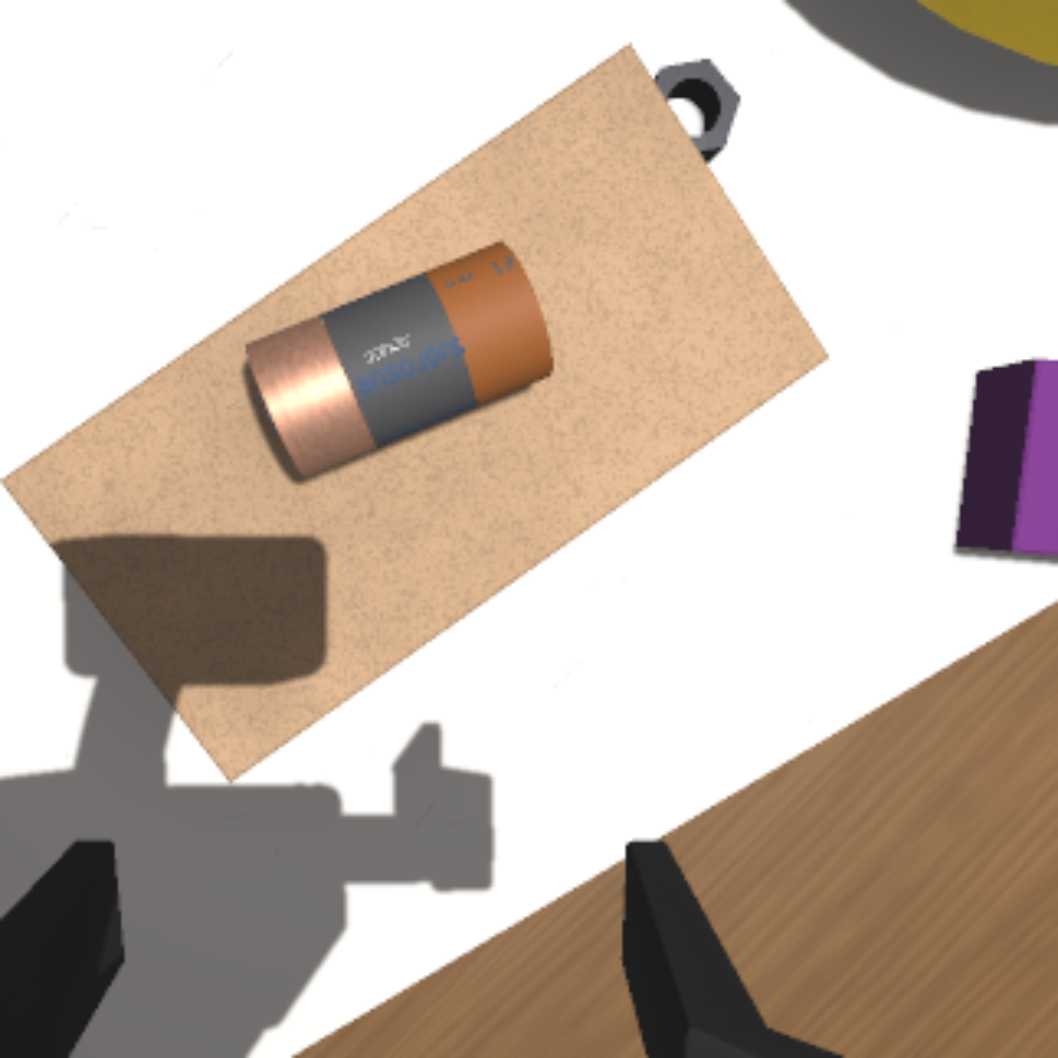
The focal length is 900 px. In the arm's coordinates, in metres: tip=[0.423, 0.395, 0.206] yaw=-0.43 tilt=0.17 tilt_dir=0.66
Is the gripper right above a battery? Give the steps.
Battery: at (401, 358)
Where the gripper would land: (385, 677)
Error right in the picture ~ 0.004 m
Error up in the picture ~ 0.067 m
Picture right, in the arm's axes = (cos(yaw), sin(yaw)) = (cos(-0.43), sin(-0.43)) = (0.909, -0.417)
Picture up, in the arm's axes = (-sin(yaw), cos(yaw)) = (0.417, 0.909)
Move = error right * picture right + error up * picture up = 0.004 * (0.909, -0.417) + 0.067 * (0.417, 0.909) = (0.032, 0.059) m
Target = tip + move = (0.423, 0.395) + (0.032, 0.059) = (0.455, 0.454) m
Length of the move = sqrt(0.032**2 + 0.059**2) = 0.067 m
Lined up (within 0.02 m)? 0.067 >= 0.02, so no
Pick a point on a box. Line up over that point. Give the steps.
Box: at (460, 499)
Where the gripper would land: (385, 677)
Error right in the picture ~ 0.016 m
Error up in the picture ~ 0.042 m
Picture right, in the arm's axes = (cos(yaw), sin(yaw)) = (cos(-0.43), sin(-0.43)) = (0.909, -0.417)
Picture up, in the arm's axes = (-sin(yaw), cos(yaw)) = (0.417, 0.909)
Move = error right * picture right + error up * picture up = 0.016 * (0.909, -0.417) + 0.042 * (0.417, 0.909) = (0.032, 0.032) m
Target = tip + move = (0.423, 0.395) + (0.032, 0.032) = (0.455, 0.427) m
Length of the move = sqrt(0.032**2 + 0.032**2) = 0.045 m
Lined up to begin with (within 0.02 m)? 0.045 >= 0.02, so no
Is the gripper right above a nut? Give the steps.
Nut: at (705, 99)
Where the gripper would land: (385, 677)
Error right in the picture ~ 0.073 m
Error up in the picture ~ 0.133 m
Picture right, in the arm's axes = (cos(yaw), sin(yaw)) = (cos(-0.43), sin(-0.43)) = (0.909, -0.417)
Picture up, in the arm's axes = (-sin(yaw), cos(yaw)) = (0.417, 0.909)
Move = error right * picture right + error up * picture up = 0.073 * (0.909, -0.417) + 0.133 * (0.417, 0.909) = (0.122, 0.090) m
Target = tip + move = (0.423, 0.395) + (0.122, 0.090) = (0.545, 0.485) m
Length of the move = sqrt(0.122**2 + 0.090**2) = 0.152 m
Lined up (within 0.02 m)? 0.152 >= 0.02, so no
